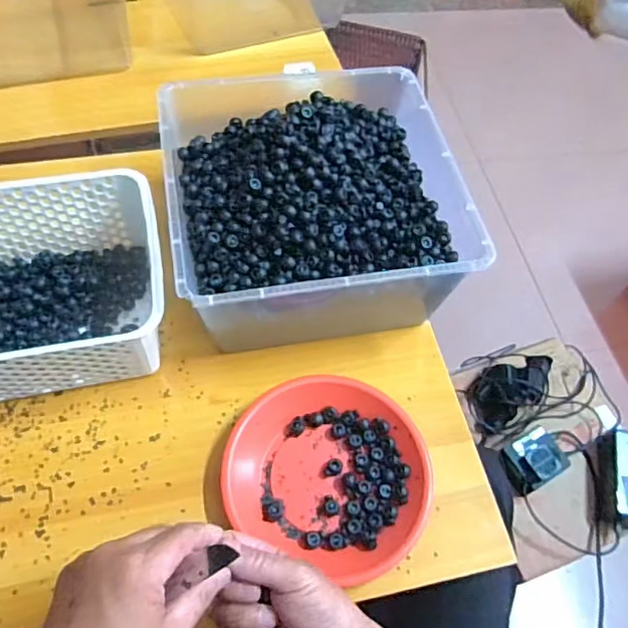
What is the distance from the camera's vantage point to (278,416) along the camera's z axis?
22.52 inches

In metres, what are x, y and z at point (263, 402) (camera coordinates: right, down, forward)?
(-0.050, 0.089, 0.564)

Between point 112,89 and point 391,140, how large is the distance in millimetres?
433

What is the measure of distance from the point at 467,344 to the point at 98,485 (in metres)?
1.131

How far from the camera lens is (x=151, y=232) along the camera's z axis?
55.4 centimetres

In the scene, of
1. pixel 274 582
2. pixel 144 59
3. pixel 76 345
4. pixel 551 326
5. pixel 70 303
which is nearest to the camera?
pixel 274 582

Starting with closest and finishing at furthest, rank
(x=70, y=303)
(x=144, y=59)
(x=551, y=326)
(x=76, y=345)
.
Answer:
(x=76, y=345)
(x=70, y=303)
(x=144, y=59)
(x=551, y=326)

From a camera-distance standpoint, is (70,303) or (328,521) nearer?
(328,521)

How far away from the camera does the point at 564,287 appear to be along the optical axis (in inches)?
50.21

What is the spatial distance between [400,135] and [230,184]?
0.230 meters

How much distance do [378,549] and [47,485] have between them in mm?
314

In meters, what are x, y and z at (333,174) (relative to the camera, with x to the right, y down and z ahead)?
(0.020, -0.146, 0.590)

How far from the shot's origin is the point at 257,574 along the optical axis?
0.392m

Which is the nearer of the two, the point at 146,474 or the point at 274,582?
the point at 274,582

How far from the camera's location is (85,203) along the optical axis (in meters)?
0.609

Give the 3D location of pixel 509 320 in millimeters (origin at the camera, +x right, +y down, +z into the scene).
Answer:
(474, 15, 1367)

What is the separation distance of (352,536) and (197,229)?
1.106 ft

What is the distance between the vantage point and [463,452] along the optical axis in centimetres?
57.1

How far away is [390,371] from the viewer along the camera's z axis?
627 millimetres

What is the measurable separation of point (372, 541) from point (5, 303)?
17.79 inches

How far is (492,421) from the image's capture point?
0.865m

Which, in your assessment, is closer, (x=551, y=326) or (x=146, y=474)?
(x=146, y=474)

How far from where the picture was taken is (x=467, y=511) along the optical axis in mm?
547
